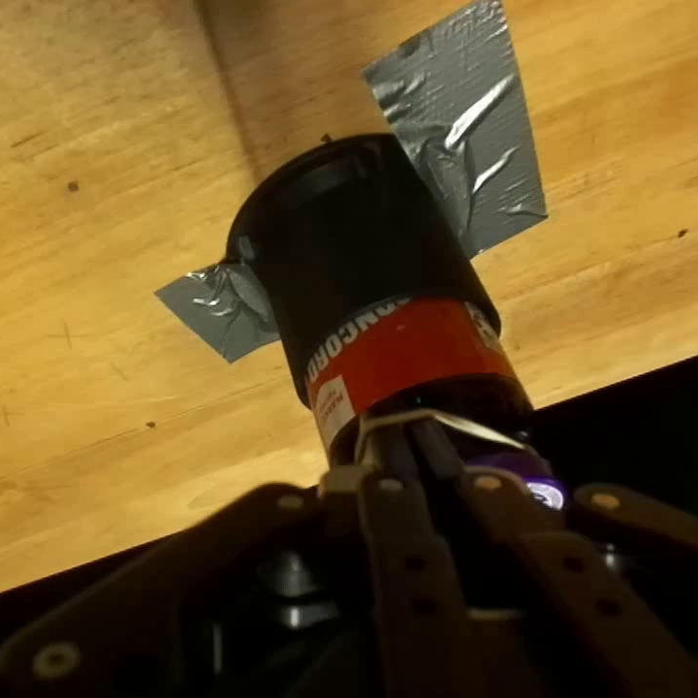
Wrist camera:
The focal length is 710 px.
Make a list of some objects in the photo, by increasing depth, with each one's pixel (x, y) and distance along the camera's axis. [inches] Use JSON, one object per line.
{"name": "silver duct tape", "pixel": [452, 93], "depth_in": 10.0}
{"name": "black cylindrical holder", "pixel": [345, 228], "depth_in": 10.0}
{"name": "silver duct tape", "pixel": [226, 304], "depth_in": 12.8}

